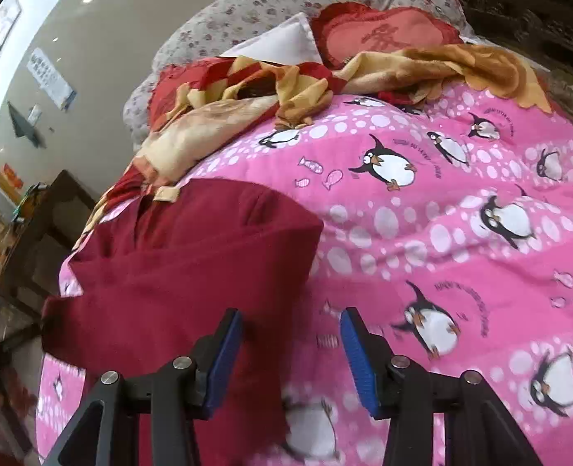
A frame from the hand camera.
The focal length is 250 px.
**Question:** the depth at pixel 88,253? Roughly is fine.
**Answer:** About 0.30 metres from the camera.

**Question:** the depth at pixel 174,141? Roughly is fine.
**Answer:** About 0.30 metres from the camera.

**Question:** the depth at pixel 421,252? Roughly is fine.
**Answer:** About 0.17 metres from the camera.

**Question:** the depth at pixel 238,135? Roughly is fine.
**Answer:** About 0.32 metres from the camera.

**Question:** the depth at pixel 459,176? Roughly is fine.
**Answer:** About 0.17 metres from the camera.

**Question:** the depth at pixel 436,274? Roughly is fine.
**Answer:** About 0.16 metres from the camera.

